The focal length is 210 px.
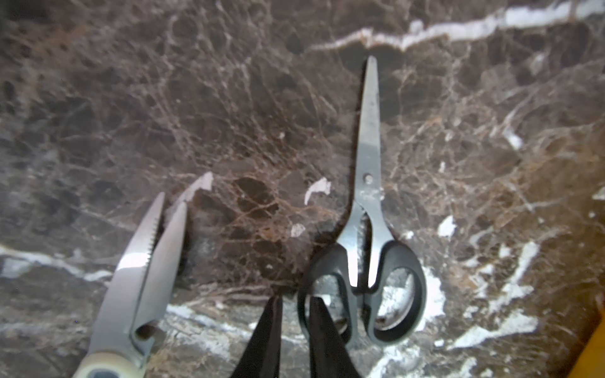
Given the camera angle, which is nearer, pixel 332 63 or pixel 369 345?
pixel 332 63

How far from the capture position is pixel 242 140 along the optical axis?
0.079 metres

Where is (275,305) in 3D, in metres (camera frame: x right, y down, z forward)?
(-0.008, 0.046, 0.088)

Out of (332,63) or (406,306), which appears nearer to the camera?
(332,63)

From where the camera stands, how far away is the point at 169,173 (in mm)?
80

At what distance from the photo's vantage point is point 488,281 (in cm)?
10.4

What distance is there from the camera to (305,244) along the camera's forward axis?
92 millimetres

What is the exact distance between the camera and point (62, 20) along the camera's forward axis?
0.066 metres

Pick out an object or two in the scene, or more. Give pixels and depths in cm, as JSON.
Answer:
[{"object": "small black scissors", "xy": [367, 157], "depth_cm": 7.9}]

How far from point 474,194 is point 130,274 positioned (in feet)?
0.470

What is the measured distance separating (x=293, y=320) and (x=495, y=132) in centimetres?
11.6

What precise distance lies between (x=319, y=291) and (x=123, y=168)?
0.092 meters

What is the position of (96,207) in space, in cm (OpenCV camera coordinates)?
(-7.7, 0.7, 8.2)

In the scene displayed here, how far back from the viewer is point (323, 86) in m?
0.075

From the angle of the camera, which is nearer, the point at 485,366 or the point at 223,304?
the point at 223,304

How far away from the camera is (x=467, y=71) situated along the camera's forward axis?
0.077 meters

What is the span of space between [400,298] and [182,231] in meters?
0.102

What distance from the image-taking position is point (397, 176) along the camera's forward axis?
86 mm
